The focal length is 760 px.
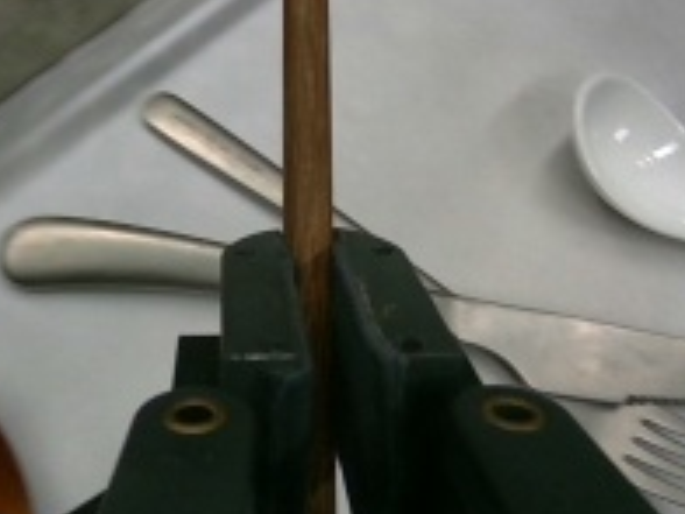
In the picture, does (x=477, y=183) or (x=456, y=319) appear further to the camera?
(x=477, y=183)

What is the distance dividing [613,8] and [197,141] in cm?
15.8

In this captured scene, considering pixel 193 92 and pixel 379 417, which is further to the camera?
pixel 193 92

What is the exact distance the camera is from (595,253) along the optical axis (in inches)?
9.11

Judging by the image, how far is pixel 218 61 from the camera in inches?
8.77

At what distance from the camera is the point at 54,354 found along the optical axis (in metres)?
0.18

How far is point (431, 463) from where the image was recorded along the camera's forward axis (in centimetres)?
7.7

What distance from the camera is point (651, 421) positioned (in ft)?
0.70

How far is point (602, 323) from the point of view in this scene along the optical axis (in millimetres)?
213

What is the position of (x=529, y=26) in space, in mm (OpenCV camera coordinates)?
(61, -77, 261)

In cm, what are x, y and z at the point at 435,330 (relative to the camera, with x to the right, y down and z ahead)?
(0.9, 0.8, 8.0)

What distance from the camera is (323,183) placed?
3.79 inches

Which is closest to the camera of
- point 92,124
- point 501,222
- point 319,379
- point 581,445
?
point 581,445

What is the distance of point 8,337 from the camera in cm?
17.6

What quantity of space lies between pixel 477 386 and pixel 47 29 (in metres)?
0.16

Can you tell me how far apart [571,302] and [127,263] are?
12.4 centimetres
